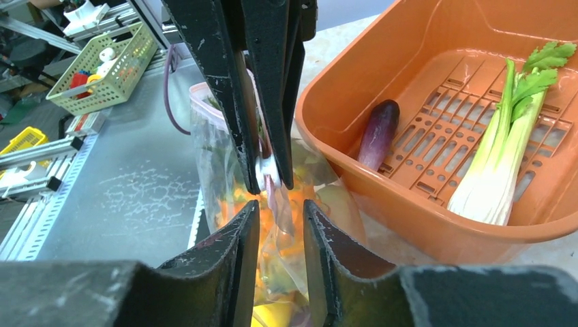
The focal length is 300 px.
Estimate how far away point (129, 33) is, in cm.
92.4
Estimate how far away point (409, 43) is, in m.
0.448
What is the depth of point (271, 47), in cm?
10.3
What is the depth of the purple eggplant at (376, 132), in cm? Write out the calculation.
Real span ~ 4.0 cm
Edge pixels: (365, 128), (392, 138)
Span in pixels = sqrt((392 - 365)**2 + (138 - 128)**2) = 29 px
Depth = focal length * real span / span in pixels = 300 * 4.0 / 29 = 41.4 cm
